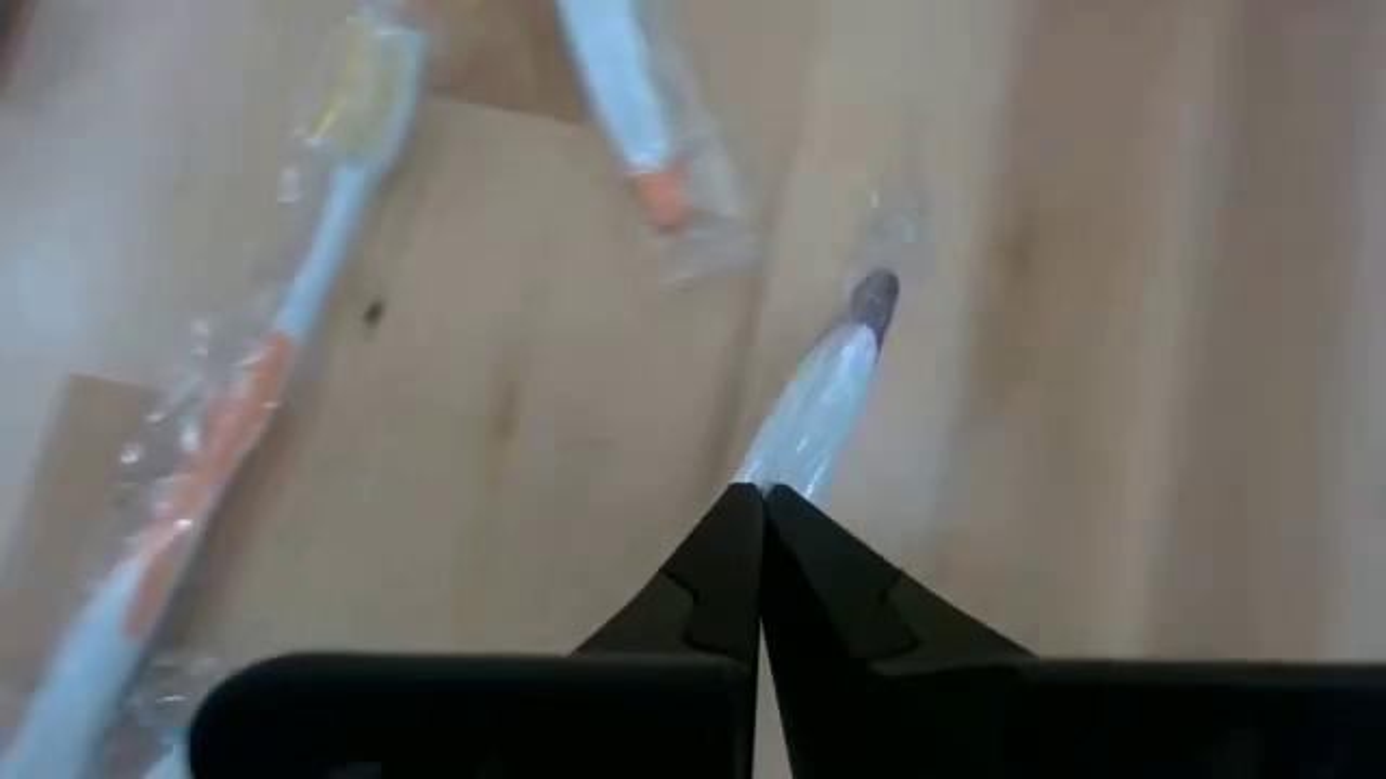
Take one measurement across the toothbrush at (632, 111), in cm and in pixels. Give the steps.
Real span: about 1.4 cm
Endpoints: (599, 120), (664, 104)
Apparent span = sqrt((664 - 599)^2 + (120 - 104)^2) = 67 px
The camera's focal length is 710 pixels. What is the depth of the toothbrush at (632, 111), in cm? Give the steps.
Distance = focal length * real span / apparent span = 710 * 1.4 / 67 = 14.8 cm
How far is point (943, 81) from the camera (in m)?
0.154
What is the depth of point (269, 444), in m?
0.140
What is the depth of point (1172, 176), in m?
0.152
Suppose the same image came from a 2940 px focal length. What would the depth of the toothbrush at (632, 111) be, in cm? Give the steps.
Distance = focal length * real span / apparent span = 2940 * 1.4 / 67 = 61.4 cm
